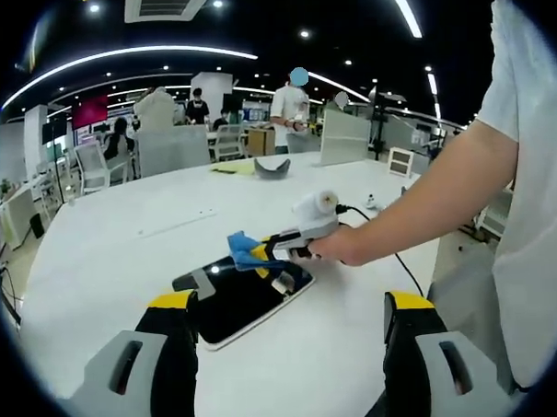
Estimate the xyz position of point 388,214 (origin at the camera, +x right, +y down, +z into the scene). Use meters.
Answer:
(0.150, 0.008, 0.237)

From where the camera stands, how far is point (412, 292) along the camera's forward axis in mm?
309

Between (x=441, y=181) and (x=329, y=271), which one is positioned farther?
(x=329, y=271)

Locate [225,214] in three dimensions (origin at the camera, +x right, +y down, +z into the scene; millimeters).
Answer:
(-160, 19, 573)

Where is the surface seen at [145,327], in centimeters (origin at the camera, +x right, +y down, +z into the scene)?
(-6.4, 5.5, 6.3)

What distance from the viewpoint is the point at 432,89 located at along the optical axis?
2.96 meters

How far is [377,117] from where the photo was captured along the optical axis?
184.1 cm

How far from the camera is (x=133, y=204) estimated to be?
1.939 ft

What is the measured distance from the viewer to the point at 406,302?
0.271 feet

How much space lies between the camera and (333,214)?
307mm

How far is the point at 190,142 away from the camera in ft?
3.54

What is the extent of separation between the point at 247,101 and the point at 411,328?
6288 millimetres

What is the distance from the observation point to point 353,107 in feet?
16.07

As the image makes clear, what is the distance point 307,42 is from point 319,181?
4.08m

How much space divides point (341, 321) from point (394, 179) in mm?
1137

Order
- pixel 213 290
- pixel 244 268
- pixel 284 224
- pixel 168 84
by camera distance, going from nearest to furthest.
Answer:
pixel 213 290
pixel 244 268
pixel 284 224
pixel 168 84

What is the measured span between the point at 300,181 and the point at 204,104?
12.180ft

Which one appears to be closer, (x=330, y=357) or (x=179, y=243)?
(x=330, y=357)

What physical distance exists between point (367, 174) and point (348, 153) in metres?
0.31

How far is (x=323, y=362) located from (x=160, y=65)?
239.30 inches

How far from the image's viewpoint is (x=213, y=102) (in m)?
4.84

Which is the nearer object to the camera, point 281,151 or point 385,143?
point 281,151

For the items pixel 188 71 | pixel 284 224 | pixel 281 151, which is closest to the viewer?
pixel 284 224
